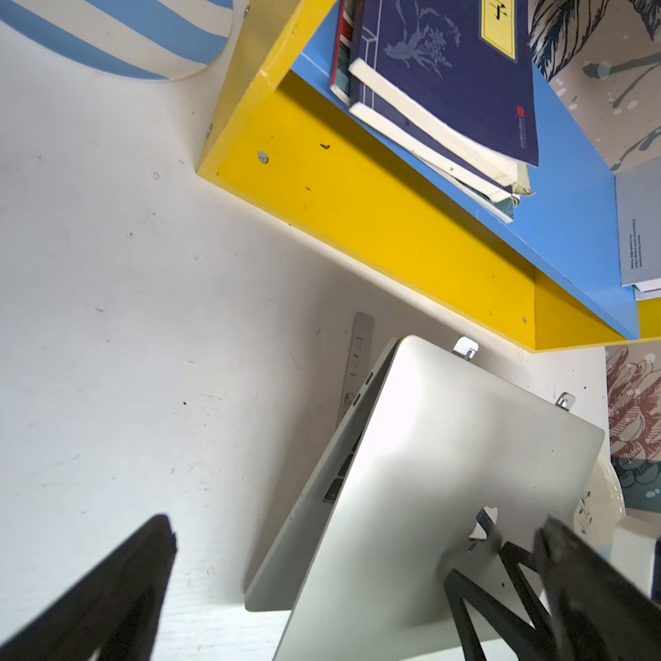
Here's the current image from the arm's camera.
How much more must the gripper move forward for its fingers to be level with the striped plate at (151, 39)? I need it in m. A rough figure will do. 0.28 metres more.
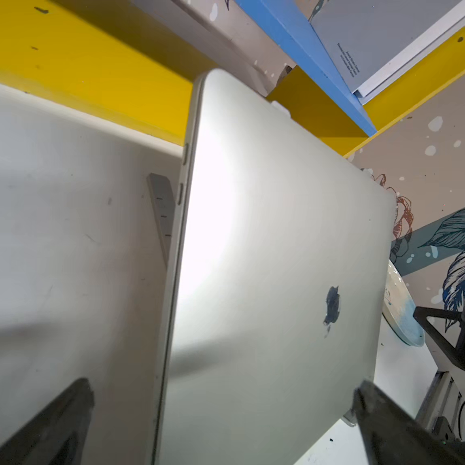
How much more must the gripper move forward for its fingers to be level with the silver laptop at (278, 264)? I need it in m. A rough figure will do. 0.07 metres more.
